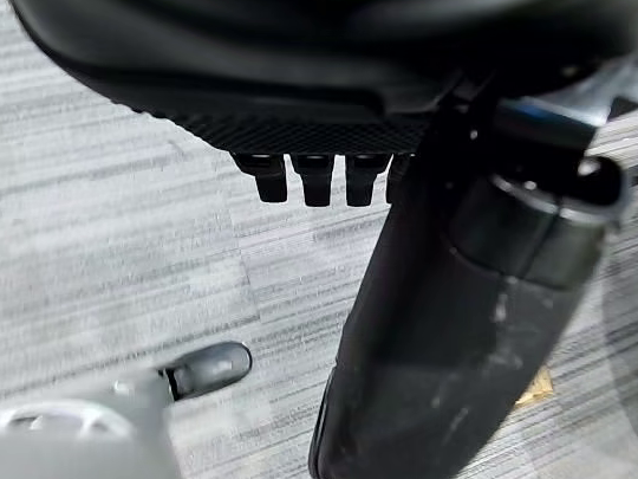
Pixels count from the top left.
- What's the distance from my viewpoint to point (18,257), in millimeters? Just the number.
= 576
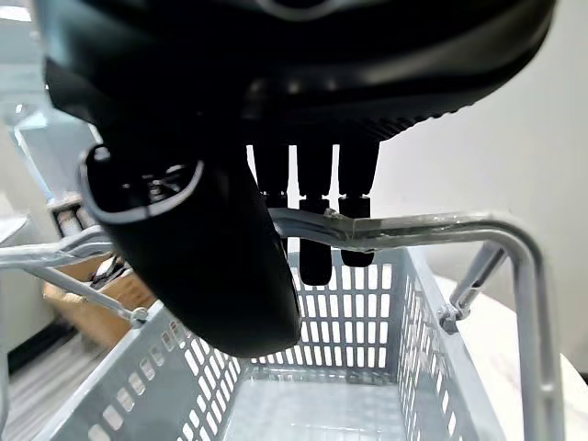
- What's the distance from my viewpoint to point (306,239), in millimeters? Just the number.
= 102
